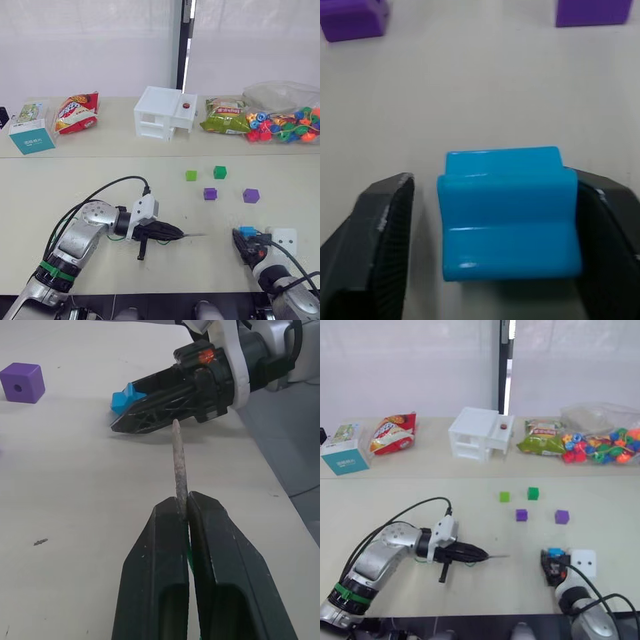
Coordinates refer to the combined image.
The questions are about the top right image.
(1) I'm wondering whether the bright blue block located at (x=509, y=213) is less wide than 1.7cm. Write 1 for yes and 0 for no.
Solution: 0
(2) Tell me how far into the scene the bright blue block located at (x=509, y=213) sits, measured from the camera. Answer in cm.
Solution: approx. 8.2cm
